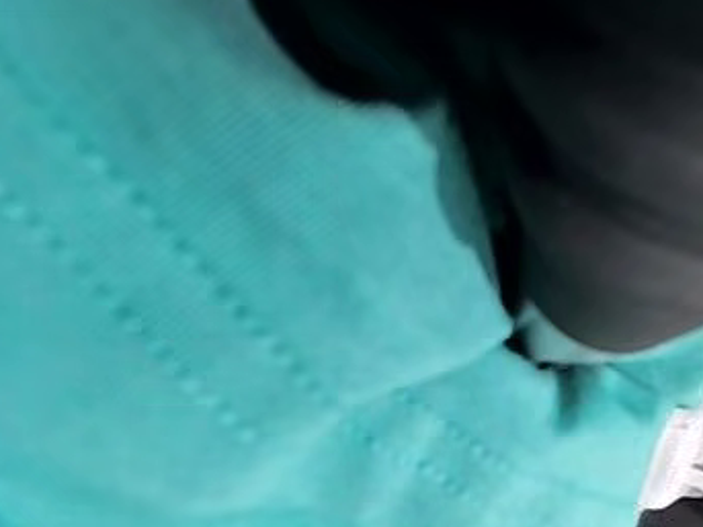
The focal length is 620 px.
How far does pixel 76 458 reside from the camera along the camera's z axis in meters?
0.087

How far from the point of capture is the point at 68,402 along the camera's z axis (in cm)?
8.4

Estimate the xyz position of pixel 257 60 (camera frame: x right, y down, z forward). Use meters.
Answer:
(-0.010, -0.022, 0.073)

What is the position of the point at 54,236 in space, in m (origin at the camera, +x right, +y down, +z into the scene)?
(-0.032, -0.003, 0.078)

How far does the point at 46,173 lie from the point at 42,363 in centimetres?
2.3

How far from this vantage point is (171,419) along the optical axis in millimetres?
84

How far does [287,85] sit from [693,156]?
0.046 meters

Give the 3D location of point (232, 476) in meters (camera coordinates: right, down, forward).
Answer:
(-0.015, 0.029, 0.088)

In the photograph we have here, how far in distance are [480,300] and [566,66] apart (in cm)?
3.2

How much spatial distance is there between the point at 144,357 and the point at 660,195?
0.065 metres

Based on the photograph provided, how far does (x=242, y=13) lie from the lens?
0.072m

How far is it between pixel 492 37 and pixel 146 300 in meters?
0.051

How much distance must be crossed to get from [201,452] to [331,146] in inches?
1.70

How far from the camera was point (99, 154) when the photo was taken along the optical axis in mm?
76

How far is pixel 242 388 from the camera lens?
83 mm

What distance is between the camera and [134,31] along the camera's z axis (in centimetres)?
7.3

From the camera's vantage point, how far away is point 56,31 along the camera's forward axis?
7.4 cm

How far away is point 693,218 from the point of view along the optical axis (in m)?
0.069
